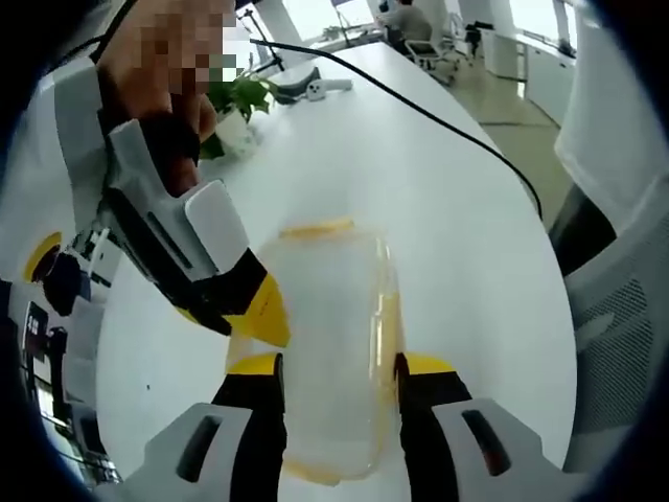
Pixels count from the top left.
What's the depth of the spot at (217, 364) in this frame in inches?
8.5 in
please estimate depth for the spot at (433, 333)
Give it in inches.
6.6 in
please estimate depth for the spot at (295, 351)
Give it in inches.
7.8 in
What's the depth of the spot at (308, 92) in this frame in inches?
20.2 in
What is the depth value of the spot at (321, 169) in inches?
12.9 in
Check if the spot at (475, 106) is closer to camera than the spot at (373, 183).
no
